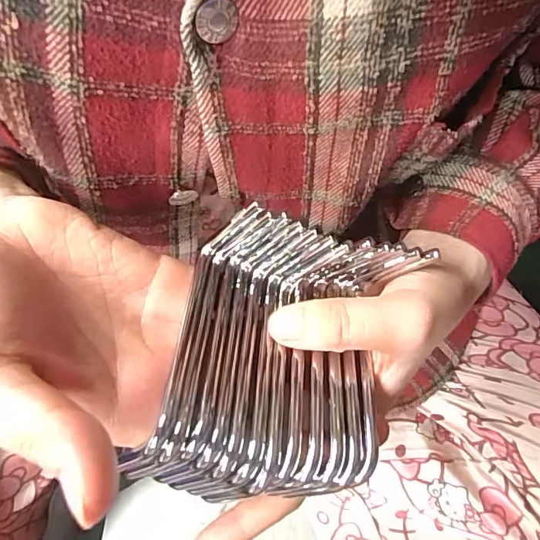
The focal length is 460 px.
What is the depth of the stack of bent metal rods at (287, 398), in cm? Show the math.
Endpoints: (293, 218), (210, 500)
True size ≈ 12.7 cm
Size in the image = √((293 − 210)² + (500 − 218)²) = 294 px
Depth = focal length × true size ÷ size in the image = 460 × 12.7 ÷ 294 = 19.9 cm
